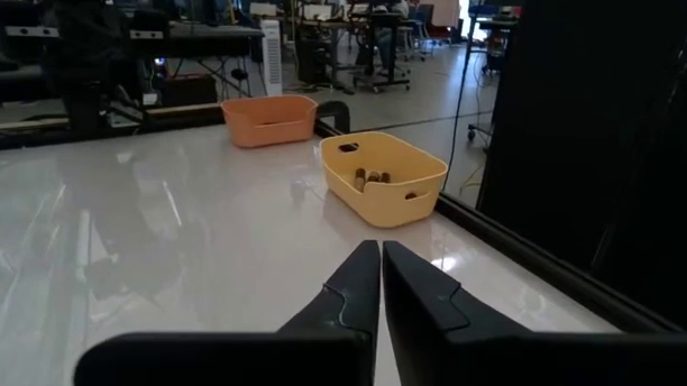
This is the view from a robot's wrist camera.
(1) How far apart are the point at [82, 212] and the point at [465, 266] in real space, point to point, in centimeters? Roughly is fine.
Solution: The vector from the point at [82, 212] to the point at [465, 266] has a length of 42 centimeters.
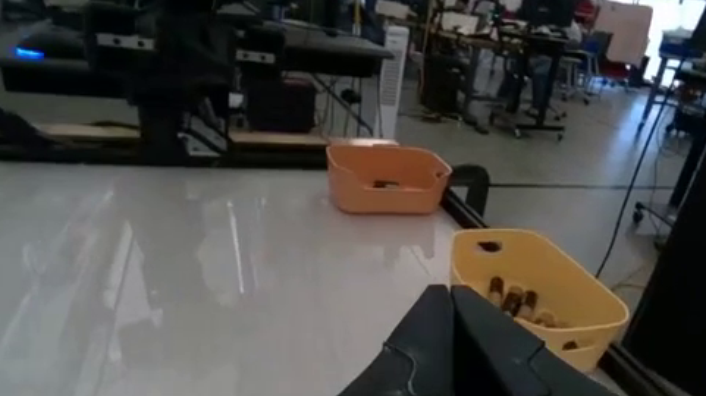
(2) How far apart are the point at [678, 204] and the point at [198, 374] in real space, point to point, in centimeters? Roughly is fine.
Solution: The vector from the point at [678, 204] to the point at [198, 374] has a length of 344 centimeters.
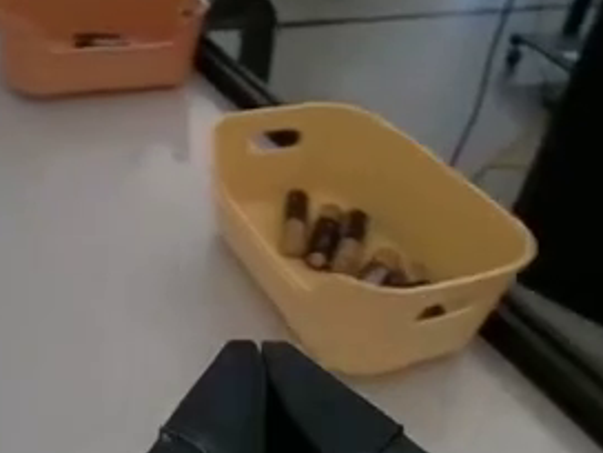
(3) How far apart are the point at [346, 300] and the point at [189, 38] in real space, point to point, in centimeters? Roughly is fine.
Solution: The vector from the point at [346, 300] to the point at [189, 38] has a length of 30 centimeters.
